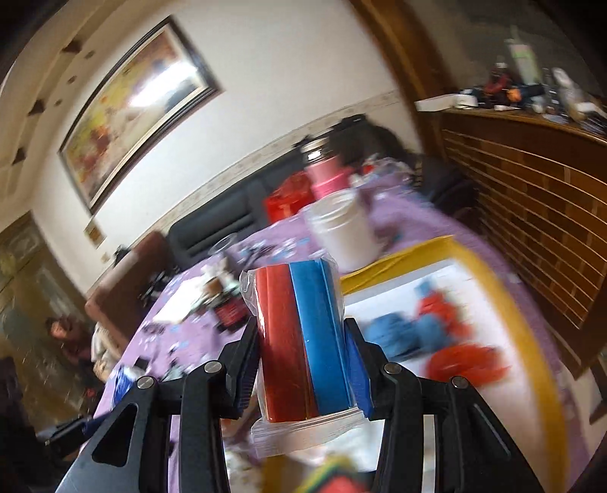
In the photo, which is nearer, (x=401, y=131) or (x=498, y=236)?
(x=498, y=236)

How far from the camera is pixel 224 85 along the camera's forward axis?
4.188 ft

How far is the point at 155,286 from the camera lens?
1.496 metres

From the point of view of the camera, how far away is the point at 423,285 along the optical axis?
0.223 m

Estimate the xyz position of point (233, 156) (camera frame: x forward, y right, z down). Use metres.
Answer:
(1.581, -0.496, -0.796)

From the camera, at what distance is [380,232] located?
0.399 metres

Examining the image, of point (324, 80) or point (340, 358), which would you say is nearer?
point (340, 358)

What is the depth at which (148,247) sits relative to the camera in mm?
1644

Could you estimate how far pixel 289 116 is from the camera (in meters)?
1.429

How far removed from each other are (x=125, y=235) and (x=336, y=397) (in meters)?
2.598

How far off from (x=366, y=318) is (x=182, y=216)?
1.962m

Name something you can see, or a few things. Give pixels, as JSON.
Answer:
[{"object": "yellow box", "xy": [531, 330]}, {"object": "wooden sideboard", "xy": [531, 182]}]

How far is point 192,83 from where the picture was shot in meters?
1.233

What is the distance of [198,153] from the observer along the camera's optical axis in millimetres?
1553

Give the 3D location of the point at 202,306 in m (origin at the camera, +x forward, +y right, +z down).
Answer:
(0.527, -0.236, 0.108)

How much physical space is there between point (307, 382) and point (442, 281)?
0.228 meters

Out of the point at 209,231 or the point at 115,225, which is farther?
the point at 115,225

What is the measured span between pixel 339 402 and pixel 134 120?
227.2 centimetres
